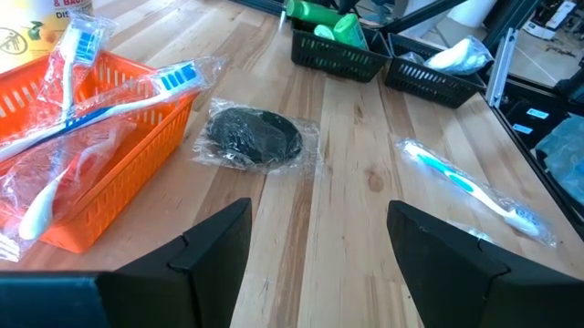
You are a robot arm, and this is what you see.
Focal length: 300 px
In this image, is the point at (218, 105) over 60 centimetres away from the camera?
no
Depth to the point at (109, 56), please. Reply in plain English.
It's 24.5 centimetres away.
Looking at this photo, is the point at (277, 60) or the point at (531, 197) farther from where the picture was taken? Reply in plain English.
The point at (277, 60) lies farther out.
Can you see whether the point at (338, 148) or the point at (307, 102) is farther from the camera? Reply in plain English.
The point at (307, 102) sits farther back.
the camera and the point at (422, 80) less than 70 centimetres apart?
yes
If I drew a straight line from the point at (338, 148) to the point at (422, 80), how long would it be? Reply in plain English.
~23.1 centimetres
How far is the point at (109, 56) away from the point at (531, 197)? Reply in plain English.
~48.7 centimetres
